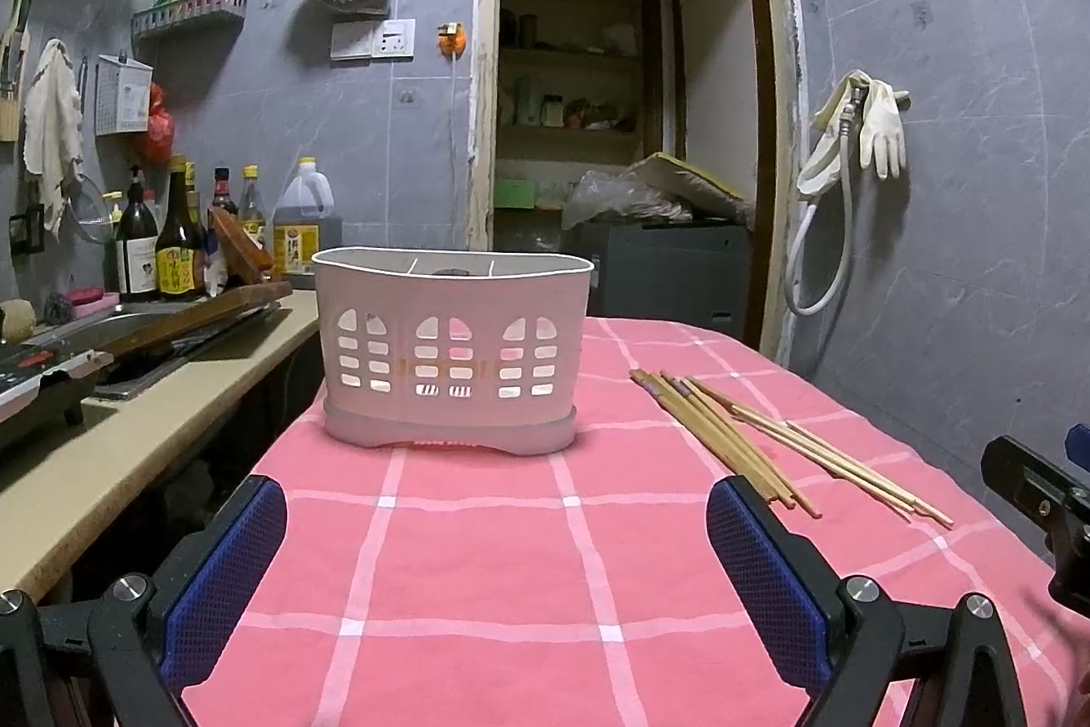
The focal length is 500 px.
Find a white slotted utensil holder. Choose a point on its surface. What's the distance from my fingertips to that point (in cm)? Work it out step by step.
Where the fingertips would meet: pixel (490, 468), depth ~ 13.1 cm
White slotted utensil holder: pixel (453, 351), depth ~ 31.5 cm
Ahead = object depth - fingertip depth = 31.5 - 13.1 = 18.4 cm
Right of the fingertips ~ -2.4 cm
Down from the fingertips ~ -2.6 cm
Distance = sqrt(ahead**2 + right**2 + down**2) = sqrt(18.4**2 + (-2.4)**2 + (-2.6)**2) = 18.7 cm
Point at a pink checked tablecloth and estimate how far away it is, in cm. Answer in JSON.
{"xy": [473, 571], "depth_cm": 21.7}
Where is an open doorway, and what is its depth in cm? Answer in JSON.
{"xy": [620, 114], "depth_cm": 213.4}
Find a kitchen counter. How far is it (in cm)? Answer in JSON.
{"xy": [106, 441], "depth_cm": 29.1}
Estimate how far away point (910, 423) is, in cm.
70.9
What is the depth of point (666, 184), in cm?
141.6
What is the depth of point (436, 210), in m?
0.97
